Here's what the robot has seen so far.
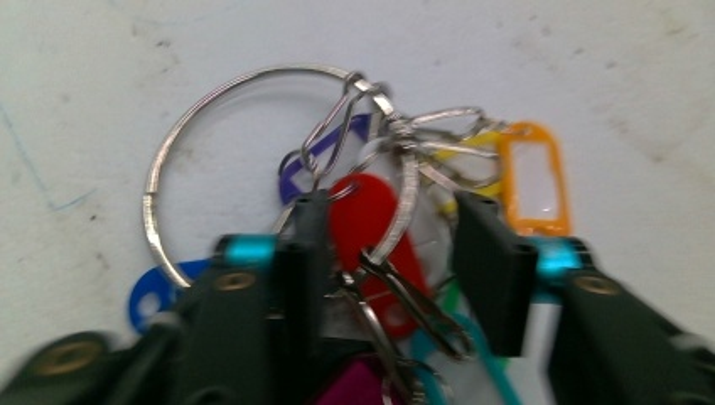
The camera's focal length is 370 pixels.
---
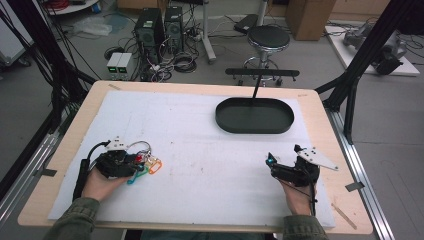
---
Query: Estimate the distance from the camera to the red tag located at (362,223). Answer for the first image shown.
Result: 97 millimetres
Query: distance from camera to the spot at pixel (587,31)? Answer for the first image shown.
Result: 165 millimetres
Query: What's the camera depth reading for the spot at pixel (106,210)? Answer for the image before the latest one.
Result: 120 millimetres
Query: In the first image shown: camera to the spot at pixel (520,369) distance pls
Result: 104 millimetres
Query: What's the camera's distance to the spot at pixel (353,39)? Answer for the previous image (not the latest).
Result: 156 millimetres
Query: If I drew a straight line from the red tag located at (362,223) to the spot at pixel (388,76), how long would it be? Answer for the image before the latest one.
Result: 77 millimetres
